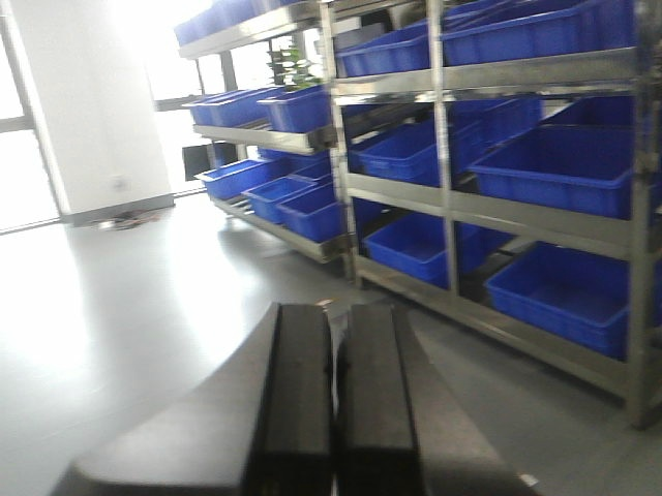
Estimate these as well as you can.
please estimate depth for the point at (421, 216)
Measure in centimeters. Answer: Around 227.1 cm.
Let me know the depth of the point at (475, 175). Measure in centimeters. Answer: Around 159.6 cm.
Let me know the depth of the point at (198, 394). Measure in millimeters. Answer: Around 83 mm.
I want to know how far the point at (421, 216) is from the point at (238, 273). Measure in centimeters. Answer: Around 105.7 cm.
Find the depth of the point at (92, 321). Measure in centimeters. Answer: Around 237.2 cm.
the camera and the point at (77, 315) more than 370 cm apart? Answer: No.
